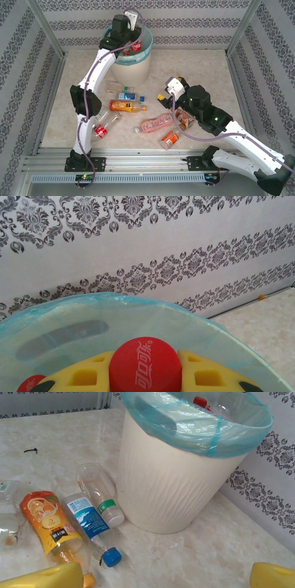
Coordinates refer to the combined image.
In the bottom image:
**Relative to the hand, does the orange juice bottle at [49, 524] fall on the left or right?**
Left, as far as I can tell.

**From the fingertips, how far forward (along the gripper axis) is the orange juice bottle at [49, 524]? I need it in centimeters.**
Roughly 21.7 centimeters.

